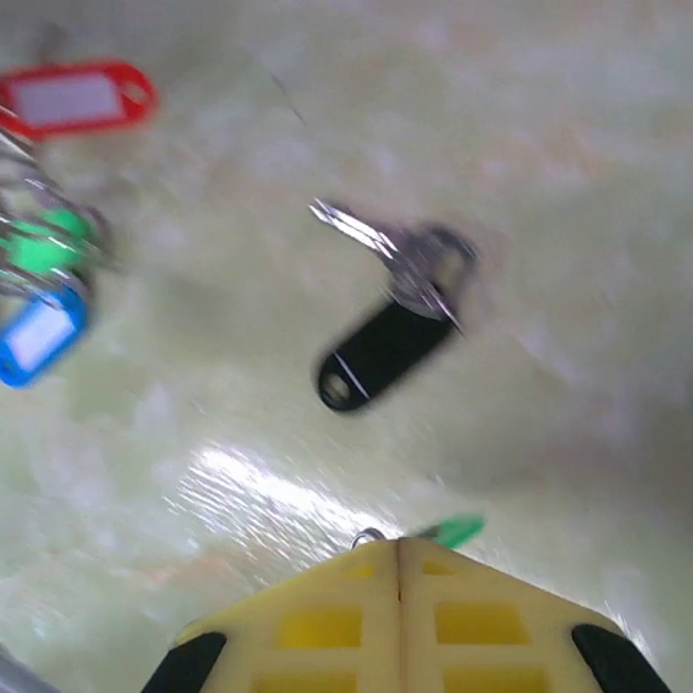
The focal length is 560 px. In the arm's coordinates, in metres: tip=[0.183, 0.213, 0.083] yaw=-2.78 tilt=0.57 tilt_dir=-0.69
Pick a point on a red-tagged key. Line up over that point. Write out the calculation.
Red-tagged key: at (87, 97)
Going straight down, the gripper lands at: (473, 486)
Gap right in the image ≈ -0.122 m
Gap up in the image ≈ 0.129 m
Image right, in the arm's axes = (cos(yaw), sin(yaw)) = (cos(-2.78), sin(-2.78)) = (-0.935, -0.354)
Image up, in the arm's axes = (-sin(yaw), cos(yaw)) = (0.354, -0.935)
Move = gap right × image right + gap up × image up = -0.122 × (-0.935, -0.354) + 0.129 × (0.354, -0.935) = (0.160, -0.077) m
Target = tip + move = (0.183, 0.213) + (0.160, -0.077) = (0.343, 0.136) m
Length of the move = √(0.160² + (-0.077)²) = 0.178 m
Already lined up (within 0.02 m)? 0.178 ≥ 0.02, so no
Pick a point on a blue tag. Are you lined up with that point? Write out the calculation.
Blue tag: at (52, 321)
Going straight down, the gripper lands at: (473, 486)
Gap right in the image ≈ -0.146 m
Gap up in the image ≈ 0.054 m
Image right, in the arm's axes = (cos(yaw), sin(yaw)) = (cos(-2.78), sin(-2.78)) = (-0.935, -0.354)
Image up, in the arm's axes = (-sin(yaw), cos(yaw)) = (0.354, -0.935)
Move = gap right × image right + gap up × image up = -0.146 × (-0.935, -0.354) + 0.054 × (0.354, -0.935) = (0.156, 0.001) m
Target = tip + move = (0.183, 0.213) + (0.156, 0.001) = (0.339, 0.214) m
Length of the move = √(0.156² + 0.001²) = 0.156 m
Lined up (within 0.02 m)? 0.156 ≥ 0.02, so no
